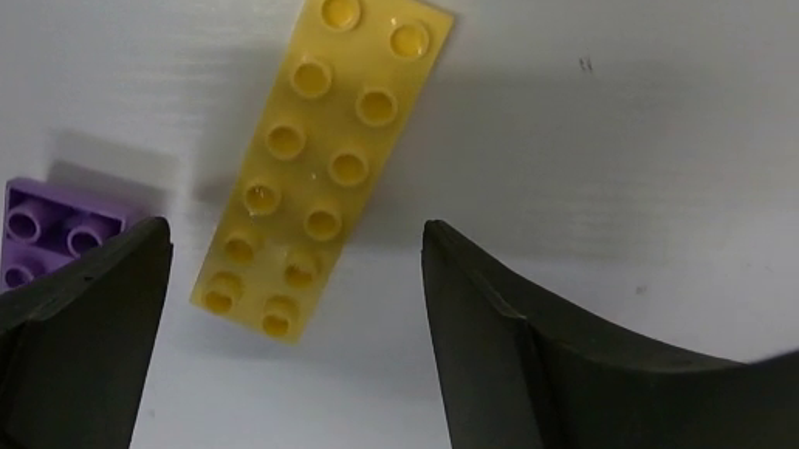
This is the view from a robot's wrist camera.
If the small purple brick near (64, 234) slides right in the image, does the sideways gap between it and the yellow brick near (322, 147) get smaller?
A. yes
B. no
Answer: A.
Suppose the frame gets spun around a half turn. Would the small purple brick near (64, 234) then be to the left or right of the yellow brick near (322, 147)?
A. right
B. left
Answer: A.
